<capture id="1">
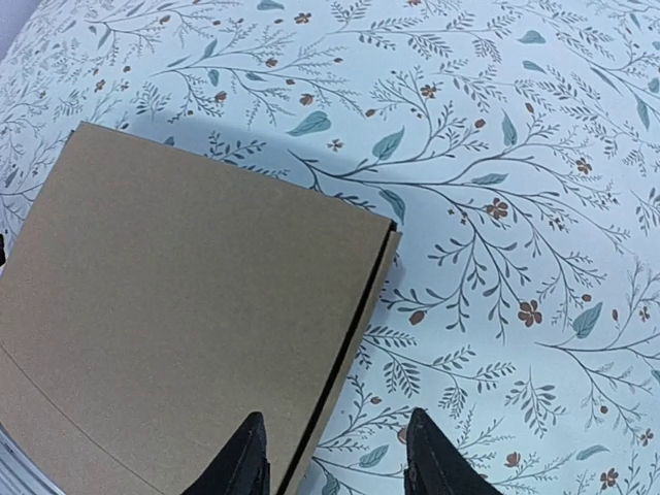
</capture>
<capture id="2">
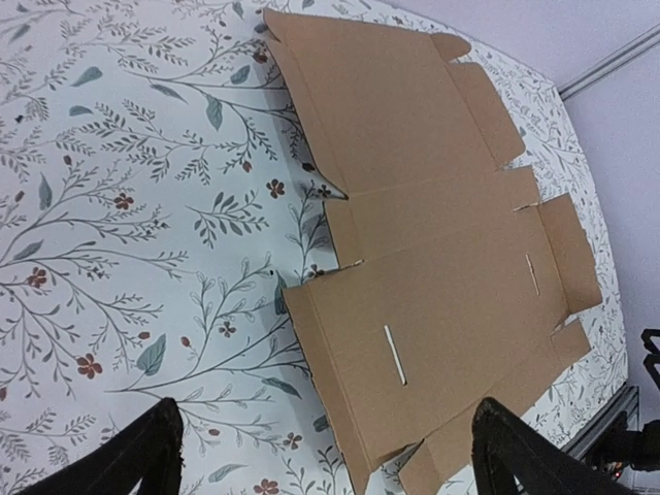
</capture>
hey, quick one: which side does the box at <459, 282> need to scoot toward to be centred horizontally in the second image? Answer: left
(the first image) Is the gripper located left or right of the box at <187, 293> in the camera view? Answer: right
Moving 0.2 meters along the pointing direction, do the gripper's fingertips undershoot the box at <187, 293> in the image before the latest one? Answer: no
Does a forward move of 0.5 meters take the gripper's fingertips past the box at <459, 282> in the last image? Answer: yes
